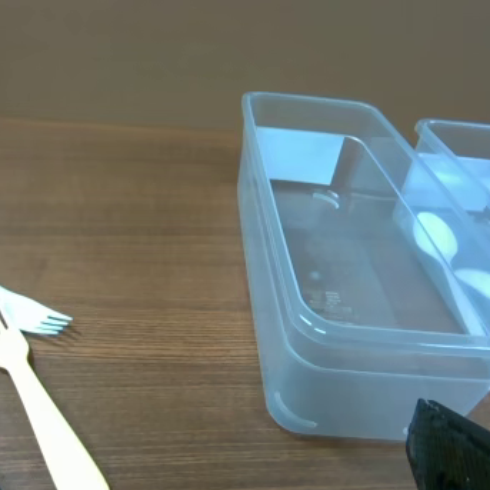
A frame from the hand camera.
- Required end-effector translation to the cream fork at (82, 486)?
- 54 millimetres left, 135 millimetres down, 89 millimetres forward
- what's the side-to-side gap from the fingers to the white plastic fork at (35, 319)
- 106 millimetres left
- How far must I push the gripper forward so the fingertips line up with the white plastic fork at (35, 319)?
- 198 millimetres
